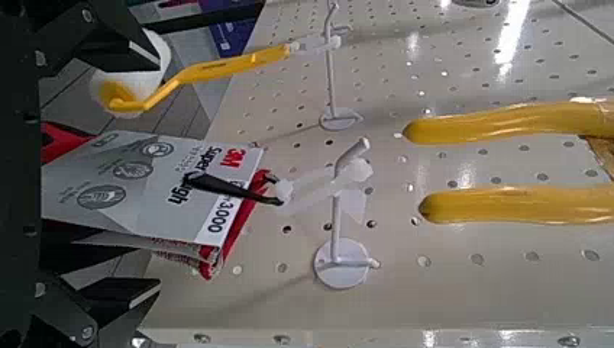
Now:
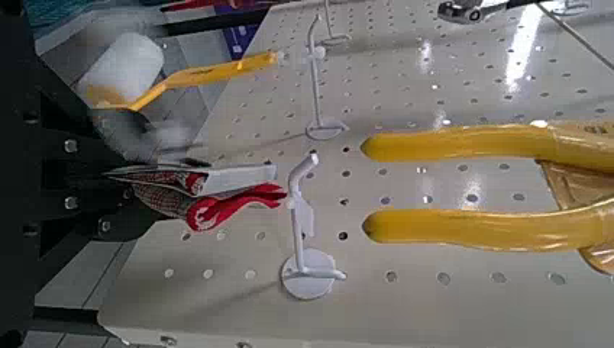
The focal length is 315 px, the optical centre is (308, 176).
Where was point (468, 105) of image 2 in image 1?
[480, 90]
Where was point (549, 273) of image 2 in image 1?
[582, 250]
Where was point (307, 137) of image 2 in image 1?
[321, 128]
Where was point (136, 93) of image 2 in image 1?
[148, 90]
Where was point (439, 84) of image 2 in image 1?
[448, 71]
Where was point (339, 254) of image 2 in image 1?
[369, 242]
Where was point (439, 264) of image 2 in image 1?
[470, 246]
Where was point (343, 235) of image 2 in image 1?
[372, 223]
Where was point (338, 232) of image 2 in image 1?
[366, 221]
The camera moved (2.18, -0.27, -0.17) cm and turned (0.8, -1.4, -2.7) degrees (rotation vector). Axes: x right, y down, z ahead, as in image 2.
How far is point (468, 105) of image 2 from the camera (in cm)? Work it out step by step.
Match in image 1: (480, 90)
Lens distortion: small
Without the rotation = (480, 90) rotated by (-0.8, 1.4, 2.7) degrees = (493, 102)
Disparity in x = 493 - 468 = 25 px
Pixels from centre = 493 - 308 = 185 px
Depth = (focal length * move right - pixels from centre * move ahead) / disparity = (315 * 2.18 - 185 * (-0.17)) / 25 = (686.7 - (-31.45)) / 25 = 718.15 / 25 = 28.7 cm
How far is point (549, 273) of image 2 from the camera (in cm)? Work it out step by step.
Match in image 1: (582, 250)
Lens distortion: small
Without the rotation = (582, 250) rotated by (-0.8, 1.4, 2.7) degrees = (593, 270)
Disparity in x = 593 - 549 = 44 px
Pixels from centre = 593 - 308 = 285 px
Depth = (focal length * move right - pixels from centre * move ahead) / disparity = (315 * 2.18 - 285 * (-0.17)) / 44 = (686.7 - (-48.45)) / 44 = 735.15 / 44 = 16.7 cm
